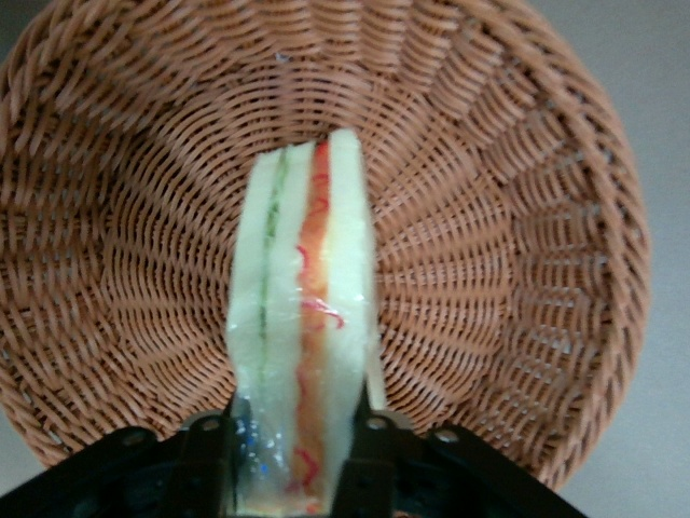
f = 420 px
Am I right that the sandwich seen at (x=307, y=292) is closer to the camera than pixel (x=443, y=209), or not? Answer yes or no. Yes.
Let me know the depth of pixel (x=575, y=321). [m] 0.182 meters.
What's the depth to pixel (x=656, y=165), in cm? 20.8 centimeters.
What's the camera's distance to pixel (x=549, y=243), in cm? 18.8 centimeters.
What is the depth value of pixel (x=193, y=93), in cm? 19.8 centimeters.
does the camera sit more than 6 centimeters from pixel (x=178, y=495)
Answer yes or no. Yes.
